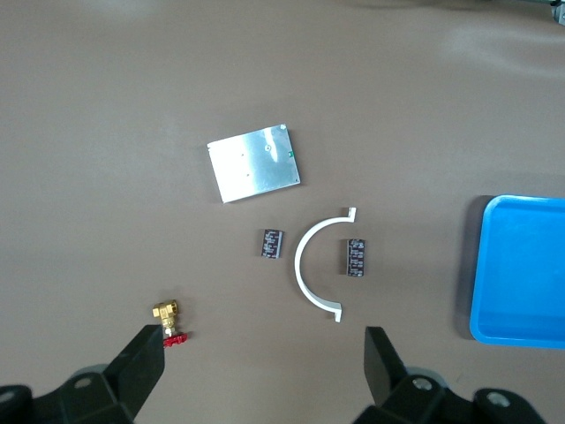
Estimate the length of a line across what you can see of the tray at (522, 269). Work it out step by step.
Real size: about 25.9 cm
Edges: (516, 345), (525, 197)
Size in pixels = sqrt((525 - 516)^2 + (345 - 197)^2) = 148 px
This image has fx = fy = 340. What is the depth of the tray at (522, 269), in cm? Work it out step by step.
Depth = focal length * real size / size in pixels = 340 * 25.9 / 148 = 59.5 cm
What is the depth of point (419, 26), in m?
0.58
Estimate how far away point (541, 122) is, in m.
0.60
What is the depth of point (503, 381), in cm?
63.4
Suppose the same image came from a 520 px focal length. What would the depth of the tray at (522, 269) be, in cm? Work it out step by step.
Depth = focal length * real size / size in pixels = 520 * 25.9 / 148 = 91.0 cm
